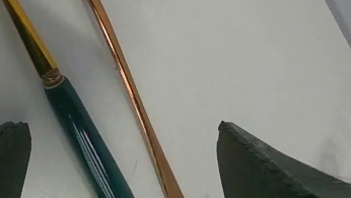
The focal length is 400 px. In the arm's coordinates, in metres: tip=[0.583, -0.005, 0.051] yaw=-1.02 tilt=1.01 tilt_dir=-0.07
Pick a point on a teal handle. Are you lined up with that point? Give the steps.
Teal handle: pixel (91, 152)
Spot straight below the gripper: (88, 122)
Gap right in the image ≈ 0.001 m
Gap up in the image ≈ -0.014 m
Image right, in the arm's axes = (cos(yaw), sin(yaw)) = (cos(-1.02), sin(-1.02)) = (0.523, -0.852)
Image up, in the arm's axes = (-sin(yaw), cos(yaw)) = (0.852, 0.523)
Move = gap right × image right + gap up × image up = 0.001 × (0.523, -0.852) + (-0.014) × (0.852, 0.523) = (-0.011, -0.008) m
New position = tip + move = (0.583, -0.005) + (-0.011, -0.008) = (0.572, -0.013) m
Length of the move = √((-0.011)² + (-0.008)²) = 0.014 m
Lined up (within 0.02 m)? 0.014 < 0.02, so yes
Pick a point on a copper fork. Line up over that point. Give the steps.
Copper fork: pixel (101, 17)
Spot straight below the gripper: (88, 122)
Gap right in the image ≈ 0.007 m
Gap up in the image ≈ 0.042 m
Image right, in the arm's axes = (cos(yaw), sin(yaw)) = (cos(-1.02), sin(-1.02)) = (0.523, -0.852)
Image up, in the arm's axes = (-sin(yaw), cos(yaw)) = (0.852, 0.523)
Move = gap right × image right + gap up × image up = 0.007 × (0.523, -0.852) + 0.042 × (0.852, 0.523) = (0.039, 0.016) m
New position = tip + move = (0.583, -0.005) + (0.039, 0.016) = (0.622, 0.011) m
Length of the move = √(0.039² + 0.016²) = 0.042 m
Already lined up (within 0.02 m)? 0.042 ≥ 0.02, so no
